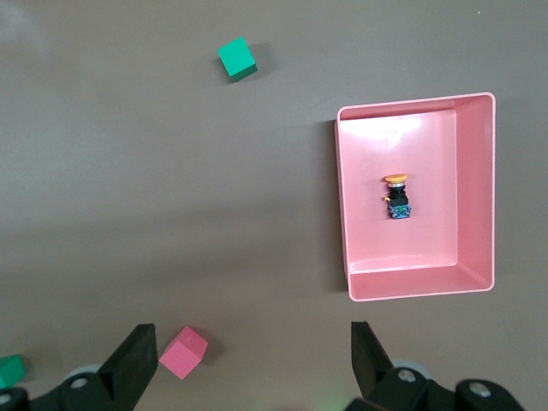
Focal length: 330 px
Distance of the spot at x=465, y=271 from the lens (inches)? Round it.
Roughly 24 inches

distance camera the button at x=396, y=195
I need it in inches. Round it.
Roughly 24 inches

If you measured straight from the bin at x=344, y=207 to the button at x=396, y=195 with a ruler, what would you get (inches)? Round it.
Roughly 5 inches

The spot at x=485, y=393 or the bin at x=344, y=207: which one is farther away from the camera?
The bin at x=344, y=207

What depth does the camera see the spot at x=122, y=298 at (inches)? Round it.
Roughly 27 inches

Seen from the camera, which is farther off, the spot at x=263, y=104 or the spot at x=354, y=354?
The spot at x=263, y=104

what depth is the spot at x=213, y=361 at
I need it in inches. Round it.
Roughly 27 inches

